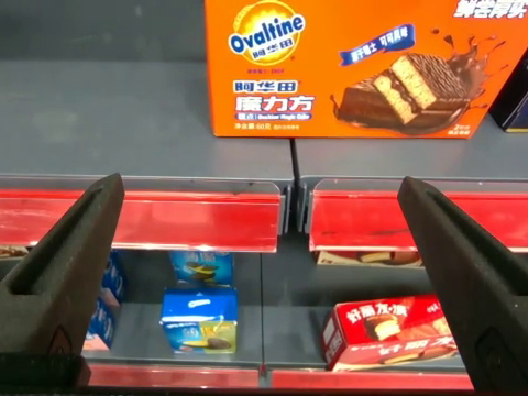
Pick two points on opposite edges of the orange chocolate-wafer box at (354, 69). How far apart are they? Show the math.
Real size ≈ 17.0 cm
Edges: (208, 69), (513, 69)
Apparent size = 513 - 208 = 305 px
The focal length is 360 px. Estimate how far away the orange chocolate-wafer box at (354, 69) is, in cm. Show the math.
Depth = focal length × real size / apparent size = 360 × 17.0 / 305 = 20.1 cm
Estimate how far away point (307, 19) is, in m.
0.18
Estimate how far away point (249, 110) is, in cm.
22.3
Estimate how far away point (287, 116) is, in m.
0.23
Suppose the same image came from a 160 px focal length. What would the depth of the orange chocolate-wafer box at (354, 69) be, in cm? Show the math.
Depth = focal length × real size / apparent size = 160 × 17.0 / 305 = 8.9 cm
